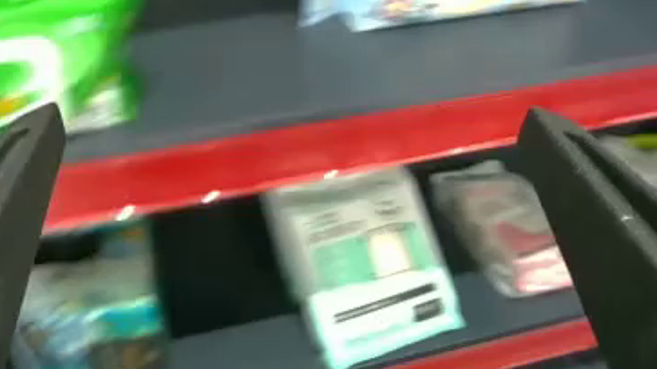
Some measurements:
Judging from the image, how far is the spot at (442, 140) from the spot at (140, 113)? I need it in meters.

Just about 0.21 m.

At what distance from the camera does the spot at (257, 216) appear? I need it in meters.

Roughly 0.79 m from the viewpoint.

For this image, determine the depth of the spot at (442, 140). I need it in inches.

Depth: 17 in.

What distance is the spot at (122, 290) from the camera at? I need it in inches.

Depth: 22 in.

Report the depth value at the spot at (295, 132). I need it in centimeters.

Depth: 39 cm.

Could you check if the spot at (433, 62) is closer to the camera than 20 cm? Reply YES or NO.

NO.

